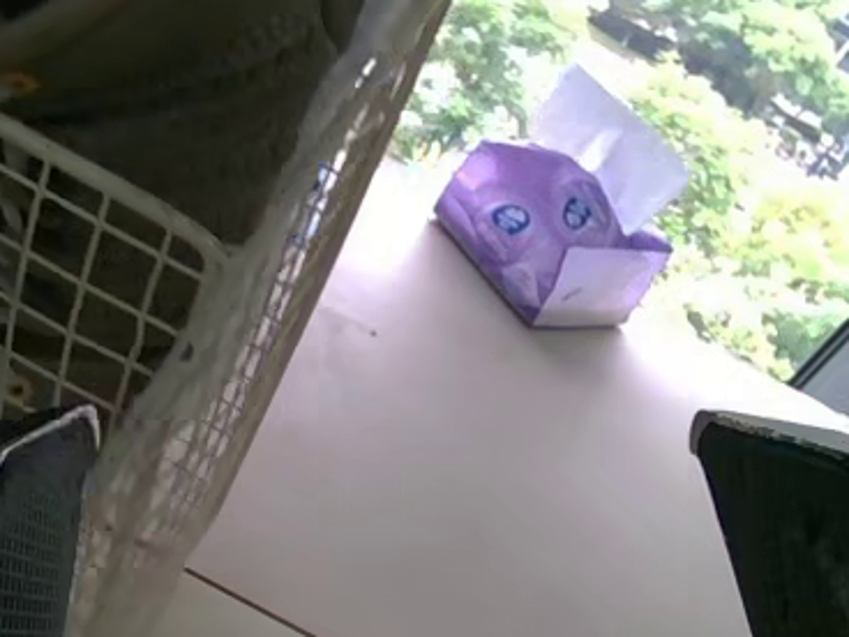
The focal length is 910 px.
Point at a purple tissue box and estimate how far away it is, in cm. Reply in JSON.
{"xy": [527, 211], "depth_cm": 49.0}
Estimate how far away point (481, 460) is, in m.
0.450
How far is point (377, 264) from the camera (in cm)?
55.4
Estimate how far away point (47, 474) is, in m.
0.087
